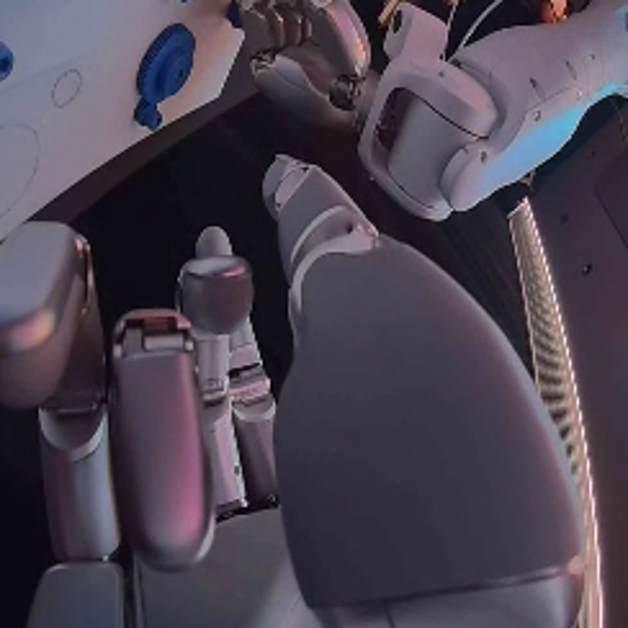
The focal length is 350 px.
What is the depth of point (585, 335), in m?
1.513
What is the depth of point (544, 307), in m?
1.898
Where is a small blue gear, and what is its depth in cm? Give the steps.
Position in the image: (166, 65)
Edges: (138, 122), (186, 25)
Apparent size = √((186 - 138)² + (122 - 25)²) = 108 px
True size ≈ 8.0 cm
Distance = focal length · true size / apparent size = 350 · 8.0 / 108 = 25.9 cm
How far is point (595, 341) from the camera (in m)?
1.438
